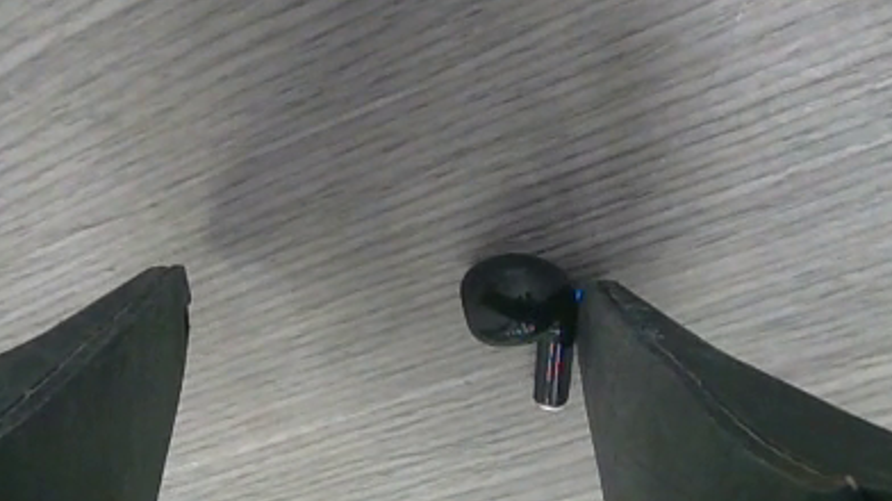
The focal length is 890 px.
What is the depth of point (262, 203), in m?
0.15
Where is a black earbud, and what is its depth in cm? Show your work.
Pixel: (519, 301)
Edge pixels: (480, 262), (572, 361)
Size in the image = √((572 - 480)² + (361 - 262)²) = 135 px
Real size ≈ 2.3 cm
Distance = focal length × real size / size in the image = 890 × 2.3 / 135 = 15.2 cm
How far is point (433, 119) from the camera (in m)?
0.14
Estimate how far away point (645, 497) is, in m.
0.11
